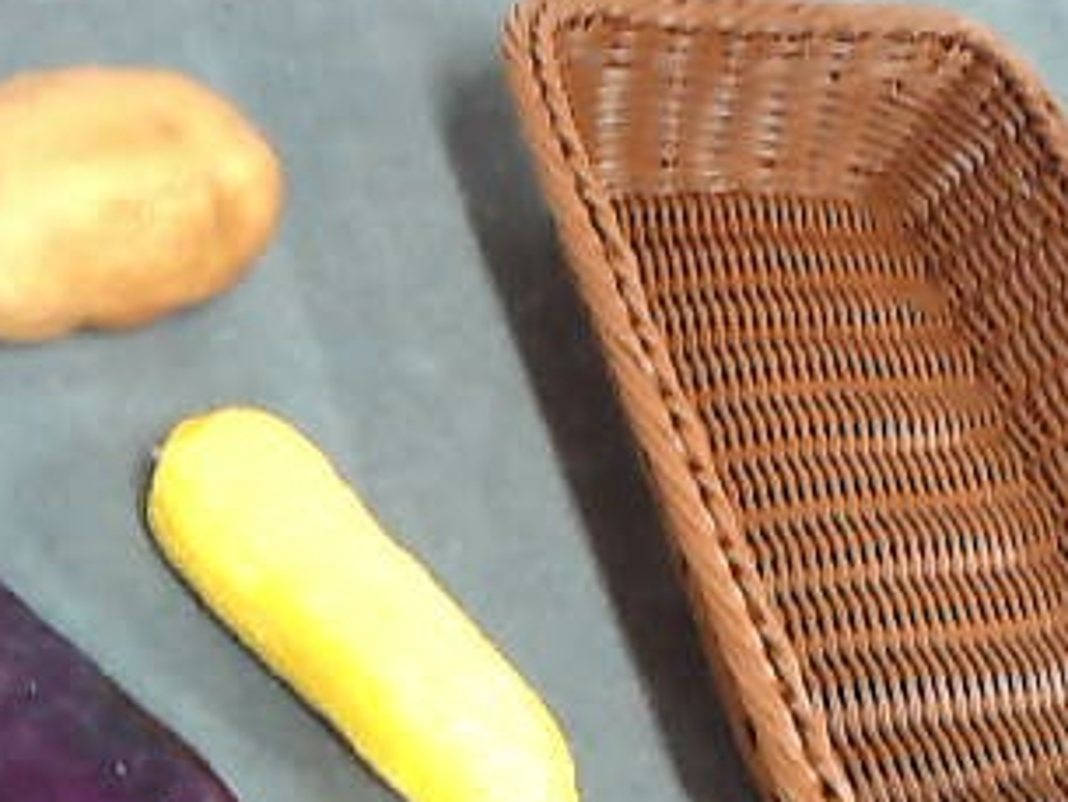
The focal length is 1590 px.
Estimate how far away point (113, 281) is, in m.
0.391
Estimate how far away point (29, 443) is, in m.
0.395
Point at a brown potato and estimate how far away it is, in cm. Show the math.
Location: (92, 197)
Opposite edges: (68, 72), (105, 328)
Apparent size = sqrt((105 - 68)^2 + (328 - 72)^2) = 259 px
Actual size ≈ 6.1 cm
Distance from the camera = focal length * actual size / apparent size = 1590 * 6.1 / 259 = 37.4 cm
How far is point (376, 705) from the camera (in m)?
0.359
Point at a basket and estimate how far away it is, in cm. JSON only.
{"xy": [1041, 670], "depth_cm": 46.8}
